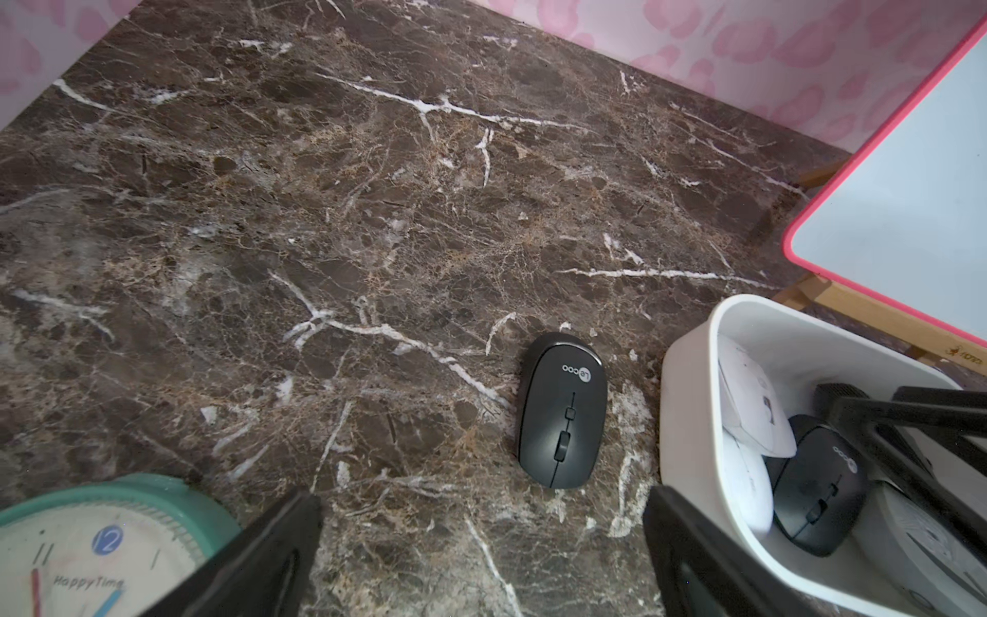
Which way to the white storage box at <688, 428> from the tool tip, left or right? right
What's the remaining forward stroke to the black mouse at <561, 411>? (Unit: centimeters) 10.6
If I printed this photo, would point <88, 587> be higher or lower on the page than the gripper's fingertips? lower
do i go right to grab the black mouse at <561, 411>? yes
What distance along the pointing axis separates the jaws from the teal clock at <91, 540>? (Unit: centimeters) 2.5
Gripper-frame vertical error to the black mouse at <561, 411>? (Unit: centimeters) down by 6.6
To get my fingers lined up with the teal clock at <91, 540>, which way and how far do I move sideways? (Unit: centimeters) left by 16.4
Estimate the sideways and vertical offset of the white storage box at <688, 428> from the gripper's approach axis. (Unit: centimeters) right by 13.0, down by 7.4
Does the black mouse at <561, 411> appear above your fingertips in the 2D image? yes
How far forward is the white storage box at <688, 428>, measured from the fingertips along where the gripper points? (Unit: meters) 0.100
